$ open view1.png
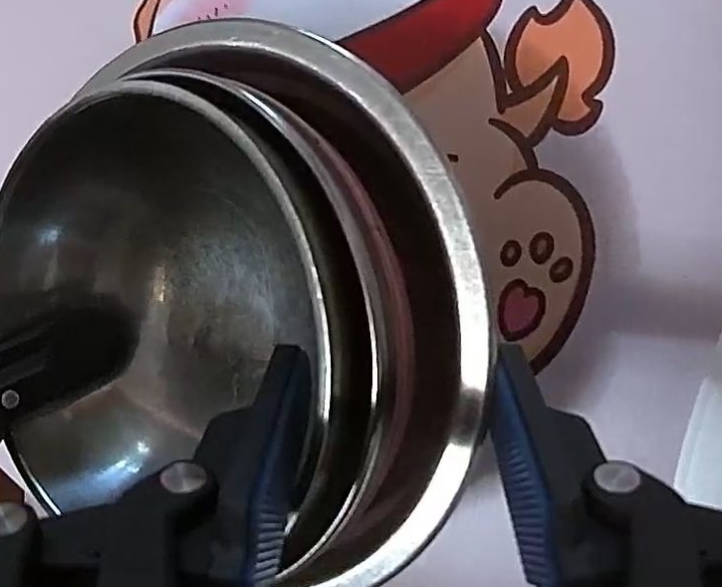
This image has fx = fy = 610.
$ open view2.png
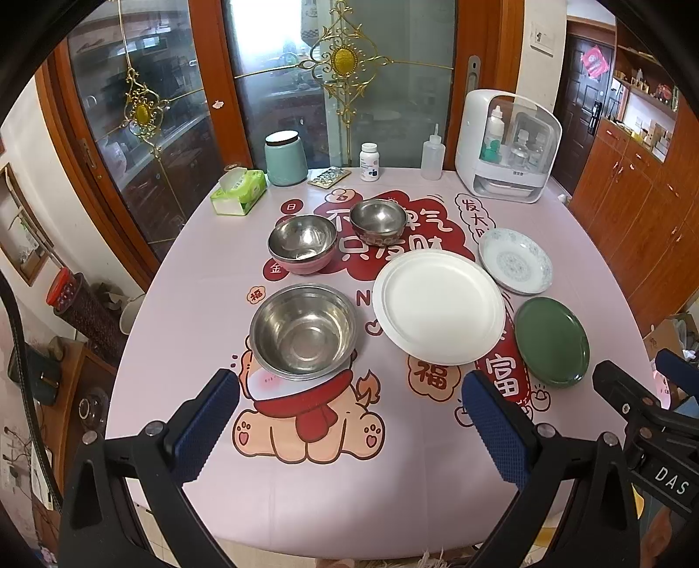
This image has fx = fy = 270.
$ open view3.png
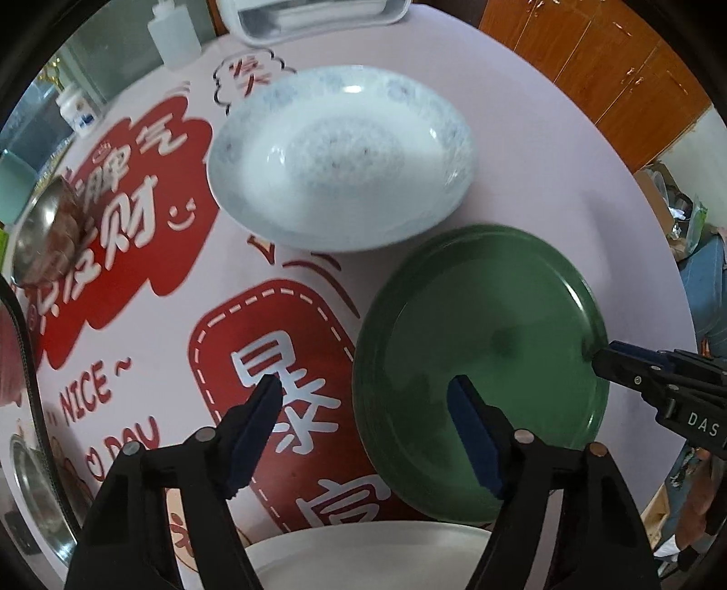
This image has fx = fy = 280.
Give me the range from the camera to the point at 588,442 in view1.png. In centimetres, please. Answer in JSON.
{"result_cm": 9.0}
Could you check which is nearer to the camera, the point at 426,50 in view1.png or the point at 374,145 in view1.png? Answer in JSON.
{"result": "point at 374,145 in view1.png"}
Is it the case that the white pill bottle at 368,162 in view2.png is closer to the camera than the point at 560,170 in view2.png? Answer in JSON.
{"result": true}
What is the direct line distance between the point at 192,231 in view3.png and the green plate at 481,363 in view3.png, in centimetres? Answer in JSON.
{"result_cm": 20.5}
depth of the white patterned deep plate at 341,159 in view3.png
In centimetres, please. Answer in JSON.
{"result_cm": 17.2}
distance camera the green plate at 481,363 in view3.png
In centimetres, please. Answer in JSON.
{"result_cm": 14.5}
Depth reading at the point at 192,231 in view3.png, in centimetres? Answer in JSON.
{"result_cm": 16.5}
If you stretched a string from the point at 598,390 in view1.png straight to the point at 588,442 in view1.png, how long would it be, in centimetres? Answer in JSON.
{"result_cm": 7.8}
